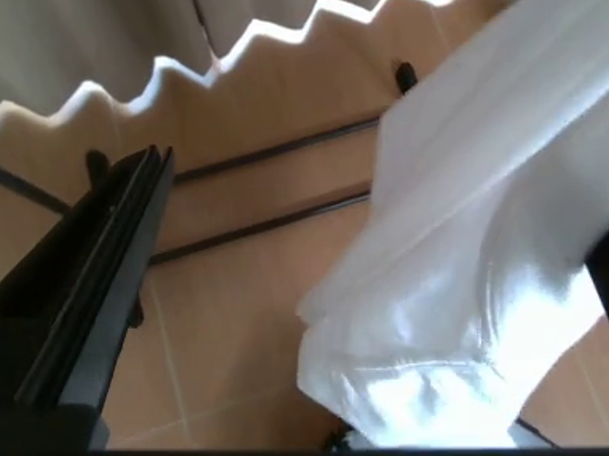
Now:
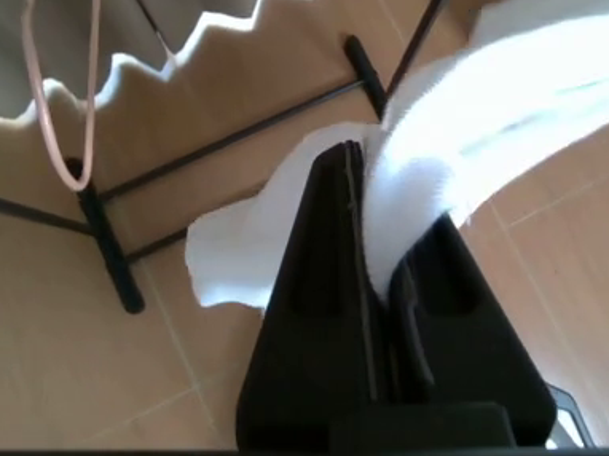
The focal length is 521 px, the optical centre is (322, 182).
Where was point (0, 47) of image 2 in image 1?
[42, 22]
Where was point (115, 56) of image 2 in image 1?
[158, 59]
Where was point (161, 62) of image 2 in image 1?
[205, 68]
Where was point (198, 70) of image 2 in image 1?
[242, 81]
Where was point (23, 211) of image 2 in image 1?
[28, 189]
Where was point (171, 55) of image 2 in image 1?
[216, 61]
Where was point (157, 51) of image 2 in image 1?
[202, 56]
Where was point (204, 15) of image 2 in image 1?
[254, 22]
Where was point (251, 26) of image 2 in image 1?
[300, 40]
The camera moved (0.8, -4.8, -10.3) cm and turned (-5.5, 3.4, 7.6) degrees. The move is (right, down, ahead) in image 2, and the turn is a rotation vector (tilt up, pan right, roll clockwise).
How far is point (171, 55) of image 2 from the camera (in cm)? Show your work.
In image 1: (216, 61)
Lens distortion: small
Without the rotation = (216, 61) rotated by (5.5, -3.4, -7.6) degrees = (161, 23)
Shift in y = 23 - 55 = -32 px
Pixels from centre = 23 - 182 = -159 px
Depth = (focal length × move down - pixels from centre × move ahead) / shift = (521 × (-4.8) - (-159) × (-10.3)) / (-32) = (-2500.8 - 1637.7) / (-32) = -4138.5 / (-32) = 129.3 cm
